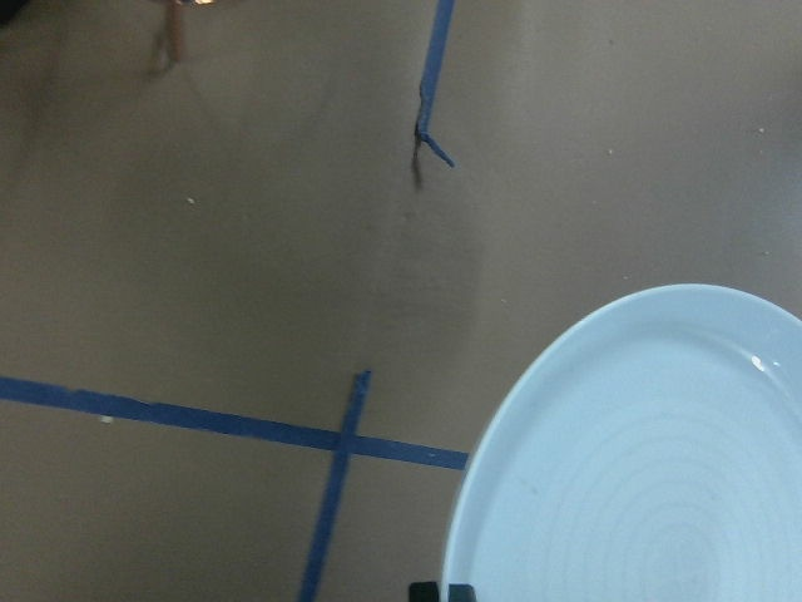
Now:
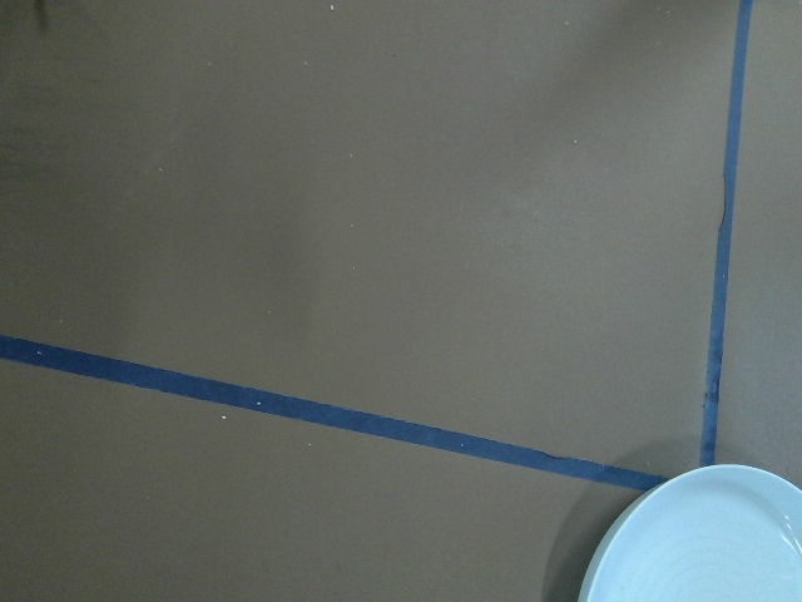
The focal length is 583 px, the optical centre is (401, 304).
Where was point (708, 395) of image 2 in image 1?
out of view
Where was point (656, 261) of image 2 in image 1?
out of view
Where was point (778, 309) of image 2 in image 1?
out of view
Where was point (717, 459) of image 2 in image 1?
out of view
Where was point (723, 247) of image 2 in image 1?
out of view
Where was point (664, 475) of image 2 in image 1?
out of view
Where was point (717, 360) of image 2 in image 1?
out of view
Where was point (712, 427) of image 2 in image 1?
out of view
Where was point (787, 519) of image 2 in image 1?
out of view
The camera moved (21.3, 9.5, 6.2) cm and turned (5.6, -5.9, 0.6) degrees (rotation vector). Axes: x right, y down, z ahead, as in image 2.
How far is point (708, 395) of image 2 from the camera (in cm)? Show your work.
Match in image 1: out of view, so can't triangulate
Depth by eye ~ 34.0 cm
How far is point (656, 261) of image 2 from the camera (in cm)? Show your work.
Match in image 1: out of view, so can't triangulate
Depth by eye ~ 34.4 cm
